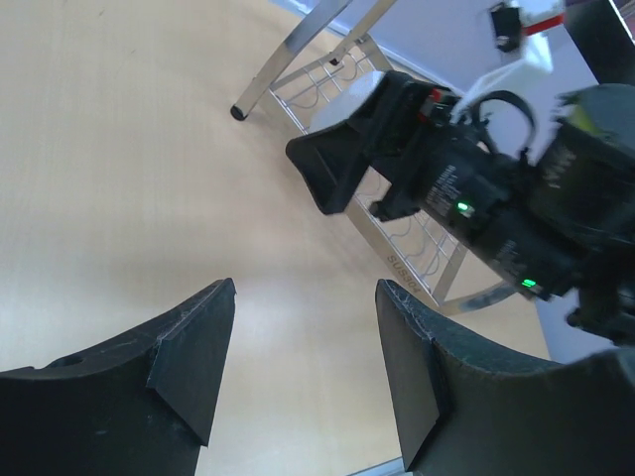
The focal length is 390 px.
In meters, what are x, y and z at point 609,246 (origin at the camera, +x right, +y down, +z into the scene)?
(0.147, 0.002, 0.195)

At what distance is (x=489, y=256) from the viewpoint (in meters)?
0.237

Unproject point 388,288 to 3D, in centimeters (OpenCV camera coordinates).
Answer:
(2.3, 1.5, 12.9)

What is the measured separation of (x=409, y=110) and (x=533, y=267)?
11.4 centimetres

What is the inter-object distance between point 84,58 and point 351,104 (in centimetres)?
29.9

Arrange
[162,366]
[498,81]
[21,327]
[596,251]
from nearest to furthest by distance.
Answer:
[162,366], [596,251], [498,81], [21,327]

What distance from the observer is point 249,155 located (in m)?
0.509

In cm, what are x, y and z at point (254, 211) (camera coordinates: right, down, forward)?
(-8.2, -4.0, 48.6)

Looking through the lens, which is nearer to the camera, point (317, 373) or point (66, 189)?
point (66, 189)

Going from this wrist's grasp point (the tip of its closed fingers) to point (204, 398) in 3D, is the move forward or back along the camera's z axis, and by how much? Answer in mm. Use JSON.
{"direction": "back", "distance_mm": 39}

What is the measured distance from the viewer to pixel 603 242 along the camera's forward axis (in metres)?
0.191

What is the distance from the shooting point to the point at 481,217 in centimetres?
23.1

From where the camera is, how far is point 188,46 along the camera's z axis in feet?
1.653

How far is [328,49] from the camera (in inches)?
26.94

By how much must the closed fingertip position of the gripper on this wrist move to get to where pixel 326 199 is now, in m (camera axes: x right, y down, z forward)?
(0.010, -0.046, 0.117)

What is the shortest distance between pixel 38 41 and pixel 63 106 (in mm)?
75

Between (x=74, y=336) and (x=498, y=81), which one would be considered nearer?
(x=498, y=81)

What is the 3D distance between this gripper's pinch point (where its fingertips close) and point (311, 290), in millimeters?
355

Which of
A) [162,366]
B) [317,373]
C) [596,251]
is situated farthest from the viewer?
[317,373]

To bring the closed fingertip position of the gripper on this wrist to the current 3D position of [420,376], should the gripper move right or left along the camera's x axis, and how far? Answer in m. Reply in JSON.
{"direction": "right", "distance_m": 0.027}

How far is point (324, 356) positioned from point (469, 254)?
1.333ft

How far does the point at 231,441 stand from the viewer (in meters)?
0.386

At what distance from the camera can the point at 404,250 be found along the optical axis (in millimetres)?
630

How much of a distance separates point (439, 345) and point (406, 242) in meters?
0.571

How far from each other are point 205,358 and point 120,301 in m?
0.297

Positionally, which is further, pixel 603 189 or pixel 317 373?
pixel 317 373

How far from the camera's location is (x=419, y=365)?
8.5 centimetres
